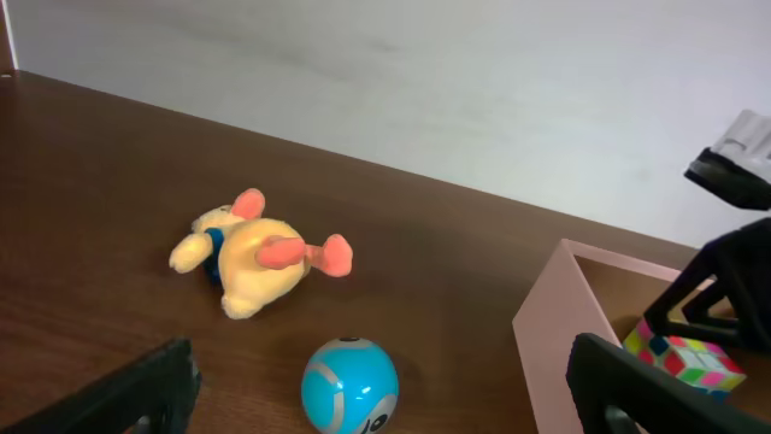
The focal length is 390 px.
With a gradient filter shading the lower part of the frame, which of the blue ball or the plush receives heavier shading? The blue ball
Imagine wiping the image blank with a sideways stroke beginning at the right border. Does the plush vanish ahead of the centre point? No
